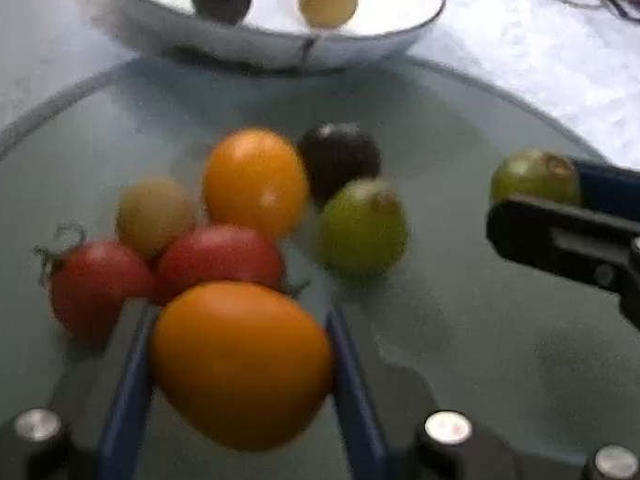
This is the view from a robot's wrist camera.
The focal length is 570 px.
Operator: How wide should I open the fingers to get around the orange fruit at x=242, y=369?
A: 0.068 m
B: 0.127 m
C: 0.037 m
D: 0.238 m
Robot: C
